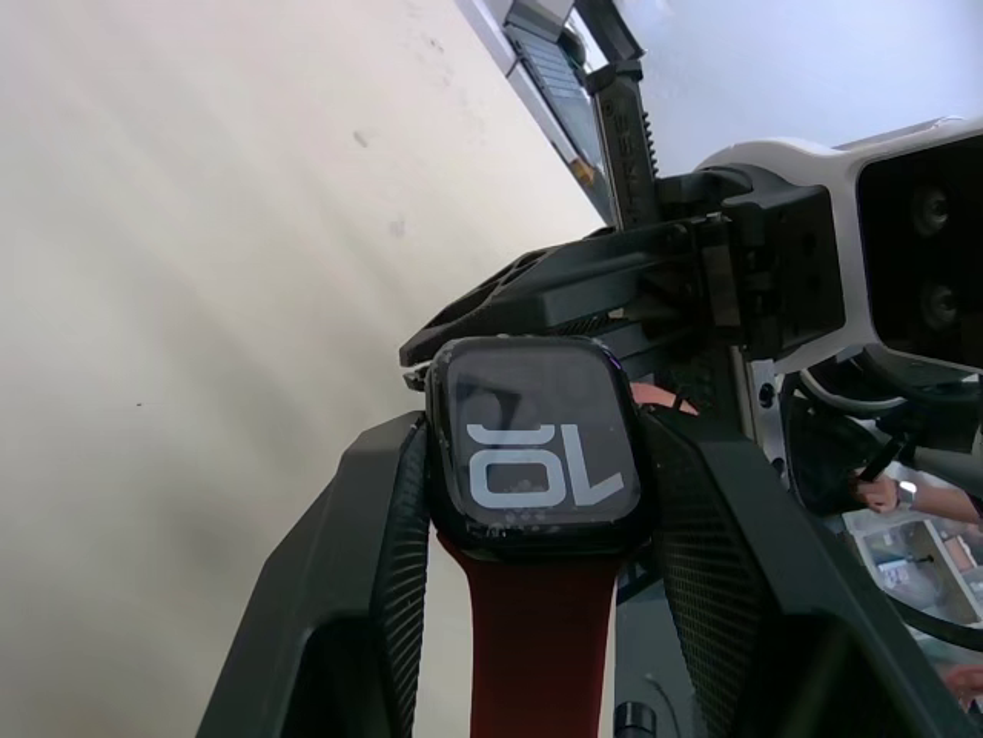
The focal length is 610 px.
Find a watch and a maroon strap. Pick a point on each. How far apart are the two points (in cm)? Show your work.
Watch: pixel (541, 491), depth ≈ 8.6 cm
Maroon strap: pixel (541, 614), depth ≈ 8.7 cm
Offset in the image plane ≈ 1.8 cm
Depth offset = 8.7 - 8.6 = 0.1 cm
Straight-line distance = √(offset in the image plane² + depth offset²) = √(1.8² + 0.1²) = 1.8 cm
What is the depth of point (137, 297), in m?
0.15
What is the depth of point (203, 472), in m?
0.14
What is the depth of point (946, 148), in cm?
10.7
